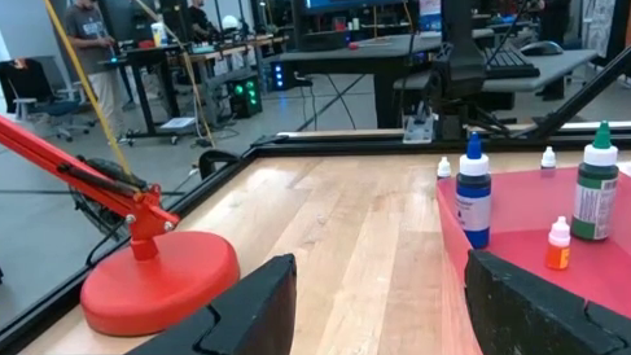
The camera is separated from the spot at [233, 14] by 406.7 centimetres.
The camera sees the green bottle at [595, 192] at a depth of 38.1 centimetres.
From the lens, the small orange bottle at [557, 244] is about 36.4 centimetres away.
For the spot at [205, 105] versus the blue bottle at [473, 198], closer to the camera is the blue bottle at [473, 198].
